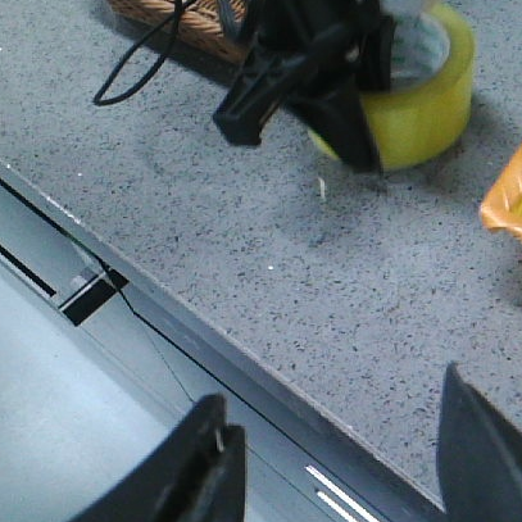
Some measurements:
- Which way, left or right, should a helper shove the tape, as seen by the camera, so the gap between it and the gripper grows?
- right
- If I push the tape from its left side, will it move away from the centre or toward the centre of the photo?
- away from the centre
